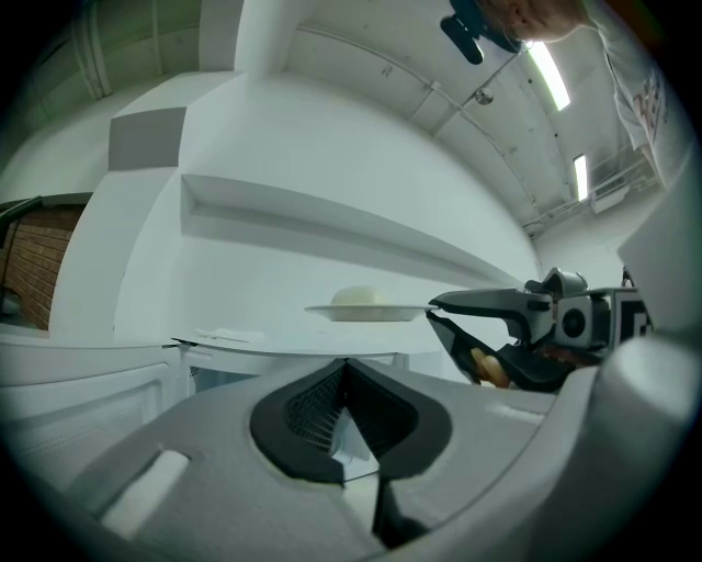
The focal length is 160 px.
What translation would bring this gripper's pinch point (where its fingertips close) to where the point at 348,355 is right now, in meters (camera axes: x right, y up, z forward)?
(-0.008, -0.065, 0.134)

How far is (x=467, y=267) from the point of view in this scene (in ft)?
3.400

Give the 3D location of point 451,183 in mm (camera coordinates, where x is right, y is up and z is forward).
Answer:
(814, 758, 1083)

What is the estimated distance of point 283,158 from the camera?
0.521 metres

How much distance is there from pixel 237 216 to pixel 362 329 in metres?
0.663

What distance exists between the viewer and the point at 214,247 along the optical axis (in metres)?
0.493

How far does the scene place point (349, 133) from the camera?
0.744 metres

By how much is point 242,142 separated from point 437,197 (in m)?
1.036

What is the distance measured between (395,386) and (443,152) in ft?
7.101

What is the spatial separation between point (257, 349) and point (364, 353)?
0.161 meters

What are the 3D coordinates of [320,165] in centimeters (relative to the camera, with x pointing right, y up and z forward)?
(-11.0, 45.5, 57.9)

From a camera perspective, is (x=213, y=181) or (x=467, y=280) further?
(x=467, y=280)

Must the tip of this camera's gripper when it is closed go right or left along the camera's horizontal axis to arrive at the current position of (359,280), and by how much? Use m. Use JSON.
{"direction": "right", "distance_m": 0.036}

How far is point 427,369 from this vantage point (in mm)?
256

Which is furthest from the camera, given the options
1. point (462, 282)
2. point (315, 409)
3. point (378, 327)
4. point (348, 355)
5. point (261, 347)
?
point (462, 282)

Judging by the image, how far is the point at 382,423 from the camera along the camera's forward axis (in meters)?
0.068

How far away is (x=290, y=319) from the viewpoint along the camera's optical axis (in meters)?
0.538

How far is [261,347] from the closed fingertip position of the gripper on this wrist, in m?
0.158

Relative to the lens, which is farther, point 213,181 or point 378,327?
point 378,327

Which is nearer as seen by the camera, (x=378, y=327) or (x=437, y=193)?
(x=378, y=327)

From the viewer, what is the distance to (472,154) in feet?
5.157

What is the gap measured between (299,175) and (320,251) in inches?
11.82

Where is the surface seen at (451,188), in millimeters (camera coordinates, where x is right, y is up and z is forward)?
(781, 694, 1048)

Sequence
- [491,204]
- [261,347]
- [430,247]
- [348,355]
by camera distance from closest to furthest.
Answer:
[261,347] < [348,355] < [430,247] < [491,204]

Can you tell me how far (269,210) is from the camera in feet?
1.920

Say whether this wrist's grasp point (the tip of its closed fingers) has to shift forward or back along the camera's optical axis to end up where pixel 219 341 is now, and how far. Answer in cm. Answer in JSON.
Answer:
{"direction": "forward", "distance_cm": 7.6}

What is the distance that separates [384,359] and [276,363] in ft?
0.571
